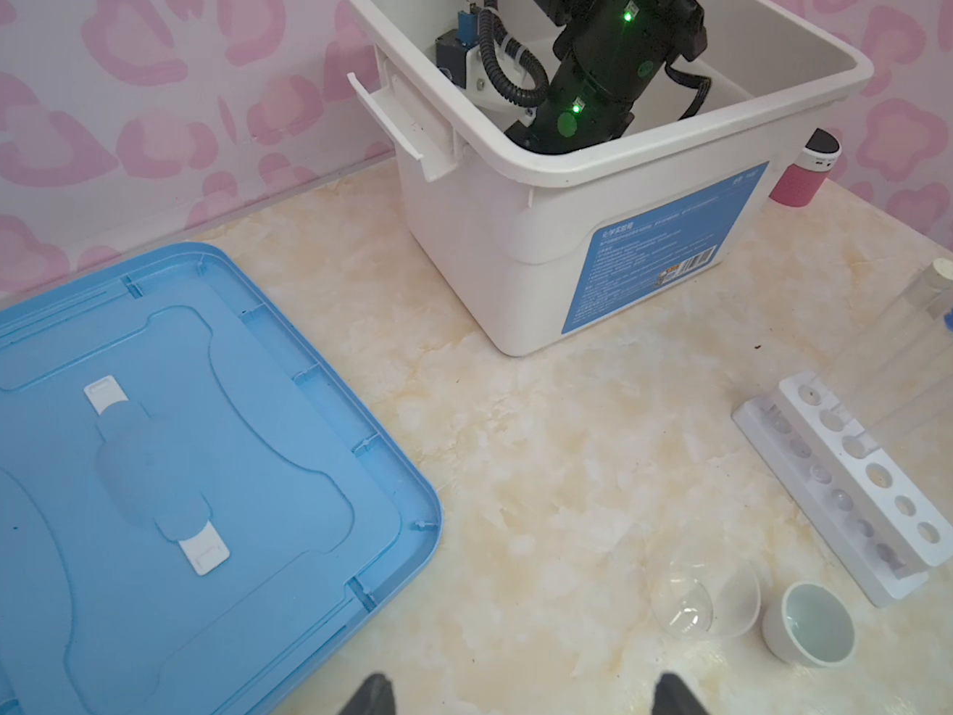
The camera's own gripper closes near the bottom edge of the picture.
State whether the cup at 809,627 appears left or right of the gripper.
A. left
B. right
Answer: B
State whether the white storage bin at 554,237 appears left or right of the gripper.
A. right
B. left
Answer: A
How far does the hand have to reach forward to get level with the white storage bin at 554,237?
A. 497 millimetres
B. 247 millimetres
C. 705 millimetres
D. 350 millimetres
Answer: B
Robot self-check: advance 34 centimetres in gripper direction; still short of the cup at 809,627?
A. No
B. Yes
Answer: A
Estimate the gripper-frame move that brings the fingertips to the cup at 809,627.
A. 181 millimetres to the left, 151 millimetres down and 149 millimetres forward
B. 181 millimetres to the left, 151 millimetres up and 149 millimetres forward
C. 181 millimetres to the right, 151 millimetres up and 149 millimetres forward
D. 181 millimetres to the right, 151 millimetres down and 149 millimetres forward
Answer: D
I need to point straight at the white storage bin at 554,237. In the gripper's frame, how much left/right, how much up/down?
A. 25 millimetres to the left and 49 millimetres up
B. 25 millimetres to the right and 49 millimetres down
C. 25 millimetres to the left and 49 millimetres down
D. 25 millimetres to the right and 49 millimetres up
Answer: D
